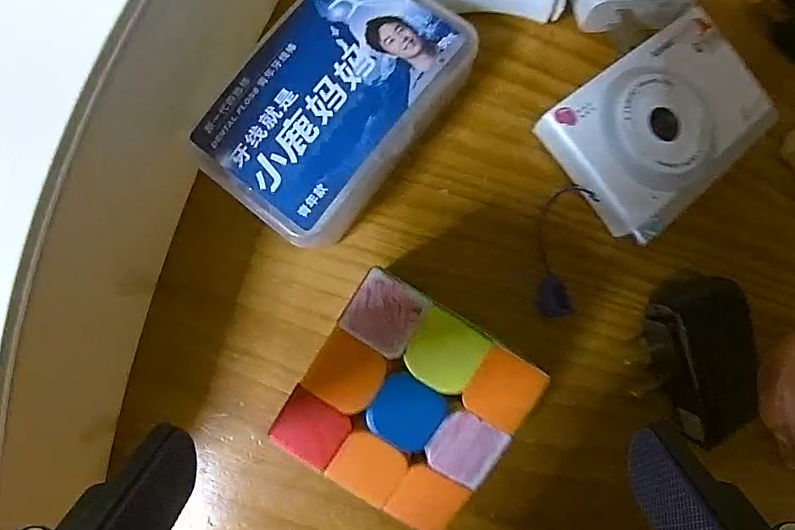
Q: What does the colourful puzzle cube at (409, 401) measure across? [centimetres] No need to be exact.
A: approx. 5 cm
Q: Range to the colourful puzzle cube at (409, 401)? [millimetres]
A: approx. 127 mm
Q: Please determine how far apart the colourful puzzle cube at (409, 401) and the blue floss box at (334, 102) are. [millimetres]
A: approx. 88 mm
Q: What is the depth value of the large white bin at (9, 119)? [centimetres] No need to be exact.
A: approx. 18 cm
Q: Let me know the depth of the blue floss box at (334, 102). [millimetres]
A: approx. 148 mm
